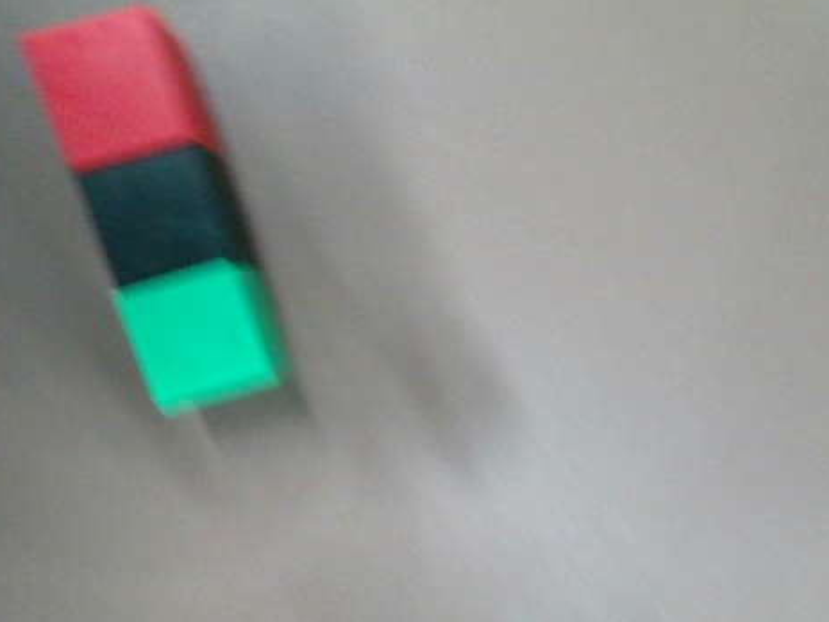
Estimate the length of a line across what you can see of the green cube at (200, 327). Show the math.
Physical span ≈ 3.7 cm
Endpoints: (181, 269), (224, 400)
Span in the image = √((224 − 181)² + (400 − 269)²) = 138 px
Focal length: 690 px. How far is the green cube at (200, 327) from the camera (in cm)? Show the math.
Distance = focal length × physical span ÷ span in the image = 690 × 3.7 ÷ 138 = 18.5 cm
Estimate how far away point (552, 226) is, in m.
0.237
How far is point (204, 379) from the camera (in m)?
0.191
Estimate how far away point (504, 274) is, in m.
0.238
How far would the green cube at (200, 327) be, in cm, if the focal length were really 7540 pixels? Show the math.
Distance = focal length × physical span ÷ span in the image = 7540 × 3.7 ÷ 138 = 202.2 cm
